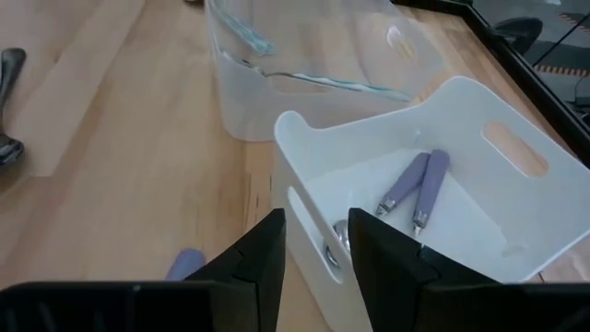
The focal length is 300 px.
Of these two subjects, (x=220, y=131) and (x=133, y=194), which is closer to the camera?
(x=133, y=194)

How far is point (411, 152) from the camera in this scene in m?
0.291

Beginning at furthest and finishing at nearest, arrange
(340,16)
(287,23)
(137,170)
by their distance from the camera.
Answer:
(340,16) > (287,23) > (137,170)

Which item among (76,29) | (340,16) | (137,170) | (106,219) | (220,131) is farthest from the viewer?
(340,16)

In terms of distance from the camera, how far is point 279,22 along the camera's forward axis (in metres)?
0.413

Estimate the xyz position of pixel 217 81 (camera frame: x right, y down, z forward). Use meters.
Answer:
(-0.079, -0.088, 0.305)

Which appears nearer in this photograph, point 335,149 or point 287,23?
point 335,149

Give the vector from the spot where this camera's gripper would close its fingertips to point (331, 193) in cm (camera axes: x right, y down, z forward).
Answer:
(2.0, 0.2, 13.6)

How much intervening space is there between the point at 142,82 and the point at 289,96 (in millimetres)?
145

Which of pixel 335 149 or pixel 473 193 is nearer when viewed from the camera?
pixel 335 149

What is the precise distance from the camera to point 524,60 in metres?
0.436

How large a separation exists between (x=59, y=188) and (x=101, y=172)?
0.028m

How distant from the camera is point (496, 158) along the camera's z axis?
24.9 centimetres

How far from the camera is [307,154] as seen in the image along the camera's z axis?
0.730ft

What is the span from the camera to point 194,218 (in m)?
0.214

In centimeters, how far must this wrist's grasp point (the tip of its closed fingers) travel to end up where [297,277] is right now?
10.8

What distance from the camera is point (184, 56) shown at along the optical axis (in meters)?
0.327

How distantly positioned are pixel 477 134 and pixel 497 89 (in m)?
0.215

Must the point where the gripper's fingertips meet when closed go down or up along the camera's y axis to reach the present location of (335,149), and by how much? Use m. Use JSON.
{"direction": "up", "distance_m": 0.033}

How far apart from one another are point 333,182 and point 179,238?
0.127 meters

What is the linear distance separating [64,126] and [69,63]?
89 mm

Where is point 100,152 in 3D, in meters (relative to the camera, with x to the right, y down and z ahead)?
(-0.153, -0.012, 0.233)

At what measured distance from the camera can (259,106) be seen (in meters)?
0.278

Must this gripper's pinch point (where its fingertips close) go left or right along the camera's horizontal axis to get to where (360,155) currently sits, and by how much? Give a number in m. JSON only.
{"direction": "right", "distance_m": 0.048}

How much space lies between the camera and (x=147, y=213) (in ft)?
0.688

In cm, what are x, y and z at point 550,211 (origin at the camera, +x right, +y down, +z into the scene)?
(18.8, 3.2, 21.6)

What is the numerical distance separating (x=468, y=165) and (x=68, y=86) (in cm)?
37.1
